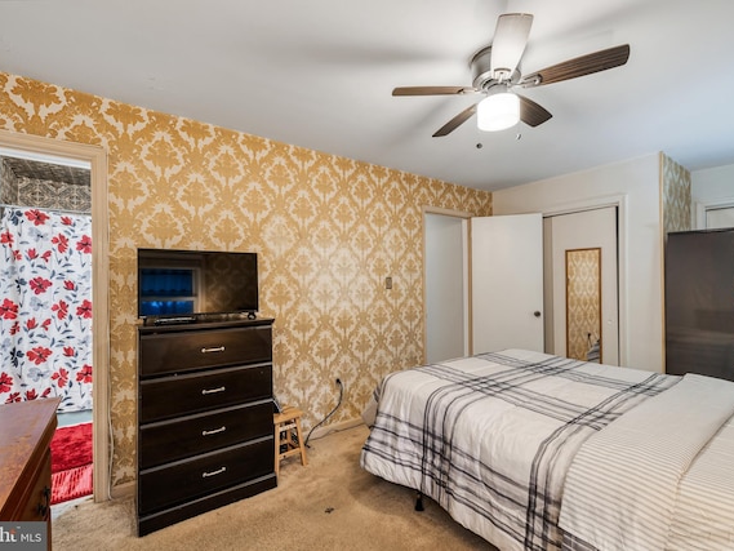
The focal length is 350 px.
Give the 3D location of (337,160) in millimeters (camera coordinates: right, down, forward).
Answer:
(-265, -1035, 3118)

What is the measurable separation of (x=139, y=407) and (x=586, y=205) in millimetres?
4101

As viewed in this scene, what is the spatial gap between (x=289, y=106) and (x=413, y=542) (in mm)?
2584

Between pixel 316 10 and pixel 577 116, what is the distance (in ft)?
6.28

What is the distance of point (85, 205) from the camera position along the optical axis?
3.66 metres

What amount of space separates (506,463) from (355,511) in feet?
3.32

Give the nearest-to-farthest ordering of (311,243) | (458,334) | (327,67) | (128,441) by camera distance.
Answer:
(327,67) → (128,441) → (311,243) → (458,334)

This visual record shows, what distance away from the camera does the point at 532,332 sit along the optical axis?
149 inches

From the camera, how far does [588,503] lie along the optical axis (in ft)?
3.87

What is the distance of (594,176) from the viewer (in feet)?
11.4

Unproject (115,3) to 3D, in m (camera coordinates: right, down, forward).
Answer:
(-1.01, -1.10, 1.41)

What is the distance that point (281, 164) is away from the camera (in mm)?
2804

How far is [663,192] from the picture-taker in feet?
9.95

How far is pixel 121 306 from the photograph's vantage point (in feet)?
7.12

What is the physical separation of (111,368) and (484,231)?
370cm

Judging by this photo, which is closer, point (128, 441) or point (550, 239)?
point (128, 441)

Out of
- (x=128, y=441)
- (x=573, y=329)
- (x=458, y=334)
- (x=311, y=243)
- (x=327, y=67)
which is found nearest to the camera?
(x=327, y=67)

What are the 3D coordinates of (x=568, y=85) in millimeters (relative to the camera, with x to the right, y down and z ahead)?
(1170, -1102, 1996)

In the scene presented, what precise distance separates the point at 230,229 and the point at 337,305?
1101 mm

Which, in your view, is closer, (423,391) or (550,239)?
(423,391)

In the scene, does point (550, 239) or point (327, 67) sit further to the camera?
point (550, 239)

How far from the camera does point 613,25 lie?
153 centimetres

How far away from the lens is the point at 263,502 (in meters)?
2.09
